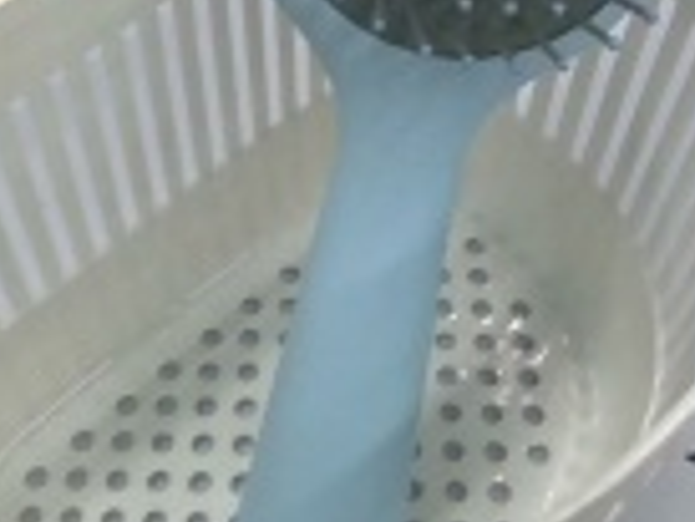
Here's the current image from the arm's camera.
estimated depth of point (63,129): 193mm.
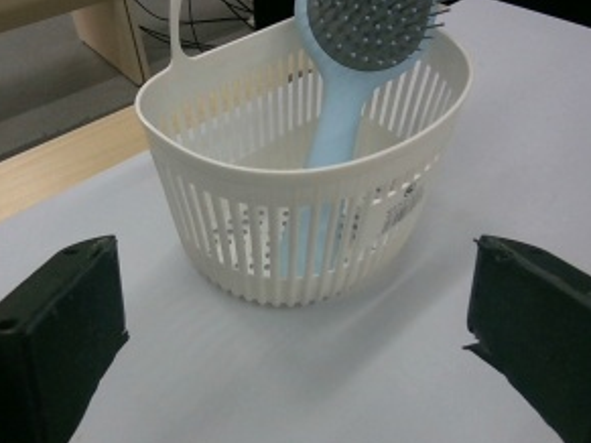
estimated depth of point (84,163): 352mm.
